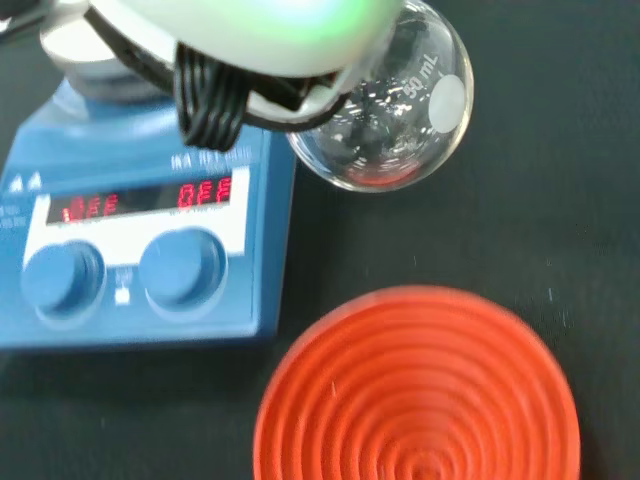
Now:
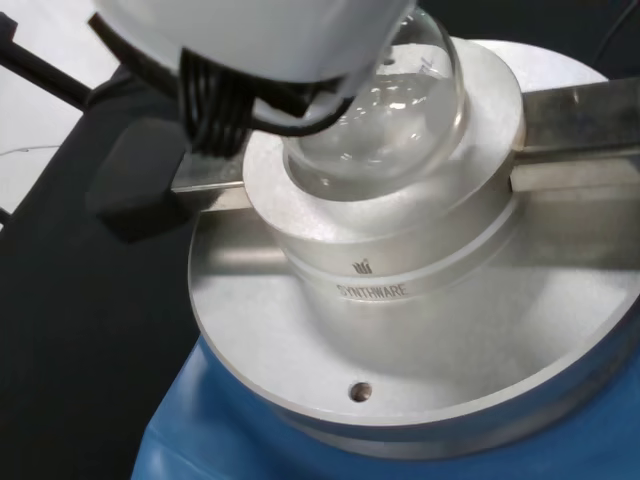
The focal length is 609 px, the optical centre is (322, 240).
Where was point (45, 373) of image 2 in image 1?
out of view
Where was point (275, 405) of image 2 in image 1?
[85, 65]
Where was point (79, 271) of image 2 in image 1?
out of view
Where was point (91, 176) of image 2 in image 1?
out of view
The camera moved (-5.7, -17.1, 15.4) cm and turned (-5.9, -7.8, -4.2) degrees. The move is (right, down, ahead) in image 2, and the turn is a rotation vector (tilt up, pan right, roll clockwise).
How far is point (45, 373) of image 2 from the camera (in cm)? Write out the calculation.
Match in image 1: out of view, so can't triangulate
Depth by eye ≈ 29.2 cm
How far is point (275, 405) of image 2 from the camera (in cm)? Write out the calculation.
Match in image 1: (85, 65)
Lens distortion: small
Without the rotation = (85, 65) rotated by (5.9, 7.8, 4.2) degrees = (185, -10)
Disparity in y = -10 - 405 = -415 px
Pixels from centre = -10 - 240 = -250 px
Depth = (focal length · move down - pixels from centre · move ahead) / disparity = (609 · (-17.1) - (-250) · 15.4) / (-415) = (-10413.9 - (-3850)) / (-415) = -6563.9 / (-415) = 15.8 cm
